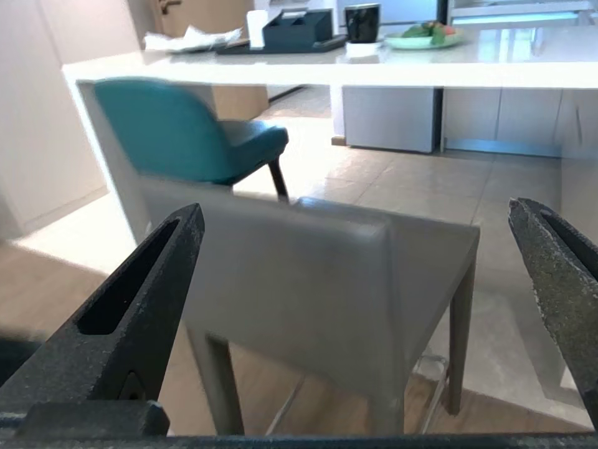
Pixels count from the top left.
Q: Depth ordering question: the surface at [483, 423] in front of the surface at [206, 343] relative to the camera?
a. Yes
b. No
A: b
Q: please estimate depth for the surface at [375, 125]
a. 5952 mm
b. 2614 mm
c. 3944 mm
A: b
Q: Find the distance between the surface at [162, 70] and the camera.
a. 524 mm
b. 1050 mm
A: b
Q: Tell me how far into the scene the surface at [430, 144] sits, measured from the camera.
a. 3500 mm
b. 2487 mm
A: b
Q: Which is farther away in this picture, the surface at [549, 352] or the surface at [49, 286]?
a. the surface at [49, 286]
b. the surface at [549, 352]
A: a
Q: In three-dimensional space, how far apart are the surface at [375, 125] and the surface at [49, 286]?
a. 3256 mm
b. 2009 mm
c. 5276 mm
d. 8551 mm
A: b
